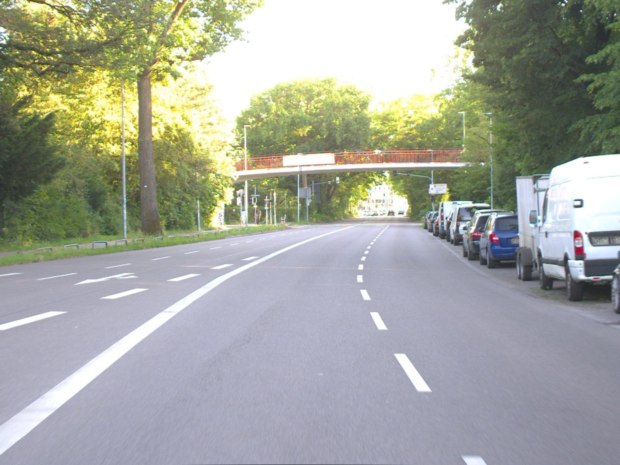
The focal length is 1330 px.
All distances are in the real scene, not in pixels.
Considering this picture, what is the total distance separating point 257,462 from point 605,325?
11446 millimetres

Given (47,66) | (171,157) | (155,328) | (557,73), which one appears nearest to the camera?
(155,328)

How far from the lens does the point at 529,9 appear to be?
39.2 meters

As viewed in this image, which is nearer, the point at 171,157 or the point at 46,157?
the point at 46,157

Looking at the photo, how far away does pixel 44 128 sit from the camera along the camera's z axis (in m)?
51.3

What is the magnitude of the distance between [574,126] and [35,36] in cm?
1796

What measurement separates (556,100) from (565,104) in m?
0.35

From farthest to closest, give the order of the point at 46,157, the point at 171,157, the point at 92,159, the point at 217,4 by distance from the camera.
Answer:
the point at 171,157 > the point at 217,4 > the point at 92,159 > the point at 46,157

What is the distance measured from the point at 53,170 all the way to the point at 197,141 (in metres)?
28.8

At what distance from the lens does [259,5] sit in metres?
71.6

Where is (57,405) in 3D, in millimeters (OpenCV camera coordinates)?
(-1975, 1347, 10363)

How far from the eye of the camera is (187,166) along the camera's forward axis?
258 ft

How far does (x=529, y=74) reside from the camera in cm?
3936

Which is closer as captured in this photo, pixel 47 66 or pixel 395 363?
pixel 395 363

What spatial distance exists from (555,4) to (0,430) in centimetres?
3434

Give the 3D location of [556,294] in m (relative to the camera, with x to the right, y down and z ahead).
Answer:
(4.74, 1.18, 25.65)

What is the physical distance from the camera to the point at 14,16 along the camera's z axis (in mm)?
39525

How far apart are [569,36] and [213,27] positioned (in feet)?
75.2

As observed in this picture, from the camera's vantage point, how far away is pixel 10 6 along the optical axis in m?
38.8

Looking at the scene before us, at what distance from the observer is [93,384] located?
1164 centimetres

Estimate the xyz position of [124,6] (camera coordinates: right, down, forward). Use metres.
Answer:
(-5.78, -7.02, 41.26)

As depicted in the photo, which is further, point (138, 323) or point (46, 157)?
point (46, 157)

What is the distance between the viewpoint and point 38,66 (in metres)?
45.5
